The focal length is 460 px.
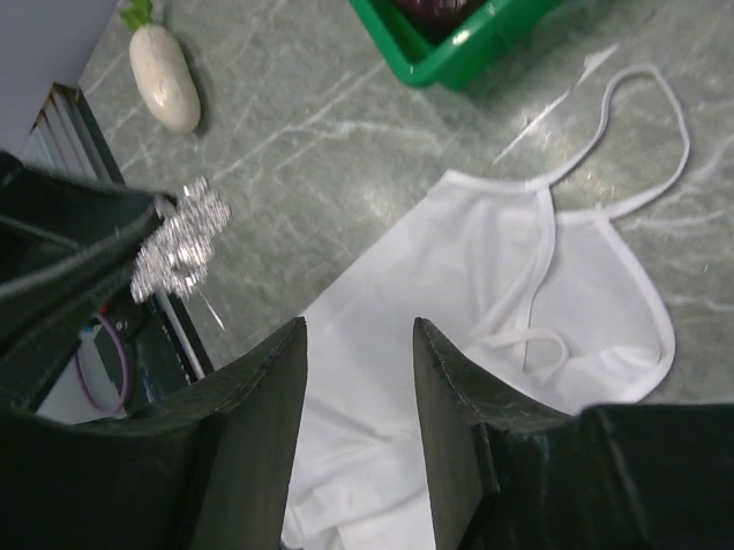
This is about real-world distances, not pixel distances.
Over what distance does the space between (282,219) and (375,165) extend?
0.347 feet

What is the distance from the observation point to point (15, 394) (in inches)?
6.69

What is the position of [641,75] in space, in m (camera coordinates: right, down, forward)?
(0.163, -0.119, 0.263)

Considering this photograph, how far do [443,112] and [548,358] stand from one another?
0.188 metres

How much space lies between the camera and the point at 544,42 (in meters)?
0.293

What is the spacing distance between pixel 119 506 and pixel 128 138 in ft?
1.958

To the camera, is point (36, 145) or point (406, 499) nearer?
point (406, 499)

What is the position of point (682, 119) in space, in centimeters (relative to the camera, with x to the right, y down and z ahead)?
(17.7, -8.8, 24.9)

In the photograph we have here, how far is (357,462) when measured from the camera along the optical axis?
1.179 ft

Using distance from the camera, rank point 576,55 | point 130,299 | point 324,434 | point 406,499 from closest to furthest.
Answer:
point 576,55 → point 406,499 → point 324,434 → point 130,299

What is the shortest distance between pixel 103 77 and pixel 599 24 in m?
0.583

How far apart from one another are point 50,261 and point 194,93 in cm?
35.6

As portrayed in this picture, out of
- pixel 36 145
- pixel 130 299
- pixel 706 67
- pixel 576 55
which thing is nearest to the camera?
pixel 706 67

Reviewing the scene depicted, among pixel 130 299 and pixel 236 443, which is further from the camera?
pixel 130 299

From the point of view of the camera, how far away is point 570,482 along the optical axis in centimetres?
3.7

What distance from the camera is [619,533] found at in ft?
0.098

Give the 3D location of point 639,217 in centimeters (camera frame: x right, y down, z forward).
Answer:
(16.1, -3.4, 26.4)

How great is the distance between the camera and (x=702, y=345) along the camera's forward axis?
0.809ft

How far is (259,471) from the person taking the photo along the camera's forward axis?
0.298ft

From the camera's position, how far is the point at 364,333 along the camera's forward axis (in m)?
0.361

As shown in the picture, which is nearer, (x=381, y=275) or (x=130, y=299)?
(x=381, y=275)

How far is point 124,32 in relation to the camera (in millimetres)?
559

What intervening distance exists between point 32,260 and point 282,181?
0.879 ft
